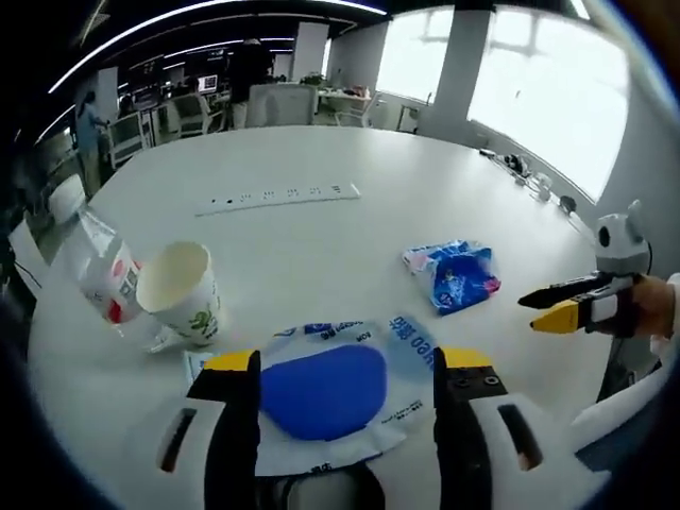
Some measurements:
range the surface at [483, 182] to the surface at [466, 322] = 62.4 centimetres
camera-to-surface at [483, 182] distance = 65.0 centimetres
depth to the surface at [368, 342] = 19.4 centimetres
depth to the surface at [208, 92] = 200.8 centimetres
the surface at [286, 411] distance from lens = 12.8 centimetres
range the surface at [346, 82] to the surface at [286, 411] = 578.7 centimetres
